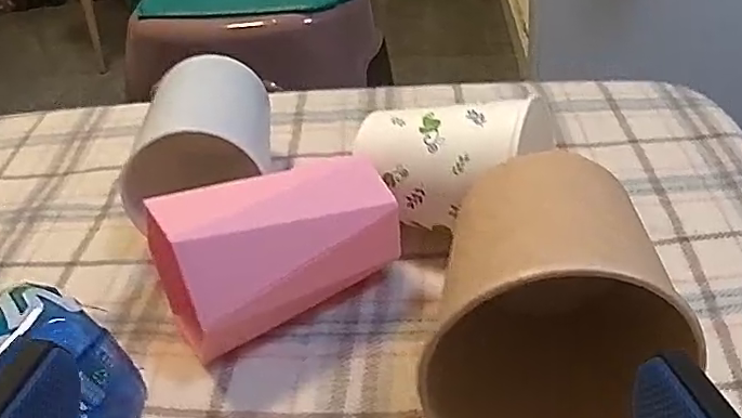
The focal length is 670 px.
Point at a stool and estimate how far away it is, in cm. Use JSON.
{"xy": [296, 26], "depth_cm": 77.0}
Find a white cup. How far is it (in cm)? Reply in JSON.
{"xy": [207, 125], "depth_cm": 29.4}
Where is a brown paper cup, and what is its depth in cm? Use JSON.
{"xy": [561, 300], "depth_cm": 24.9}
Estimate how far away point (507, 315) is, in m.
0.250
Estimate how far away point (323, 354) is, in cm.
25.9
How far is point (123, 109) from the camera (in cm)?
46.7
